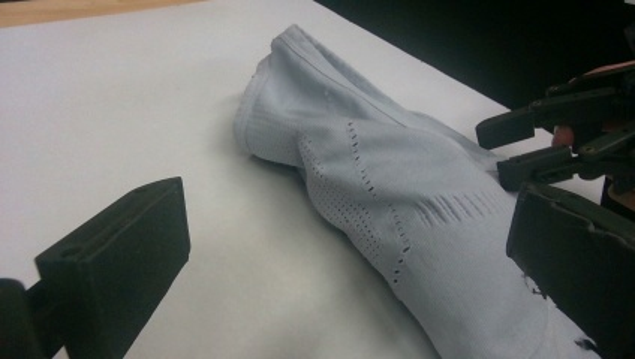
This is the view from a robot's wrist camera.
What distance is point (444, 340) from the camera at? ~6.4in
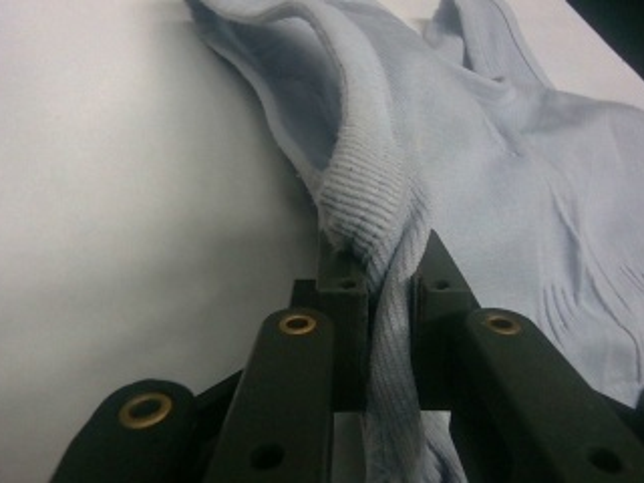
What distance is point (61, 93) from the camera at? ~6.9in
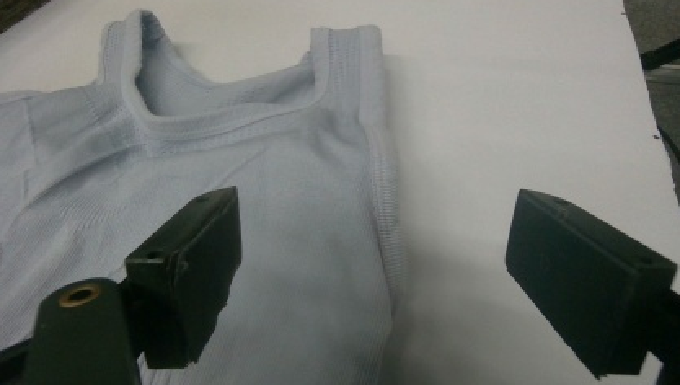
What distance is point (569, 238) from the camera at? ~2.9in
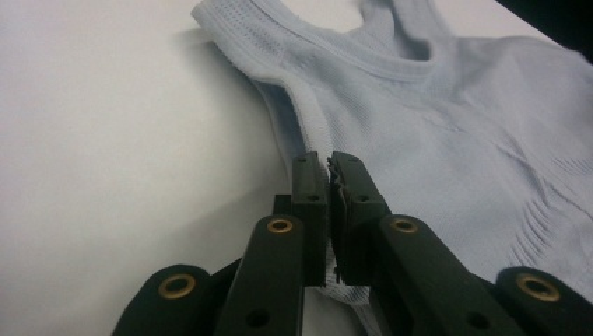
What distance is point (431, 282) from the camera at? ~2.2in
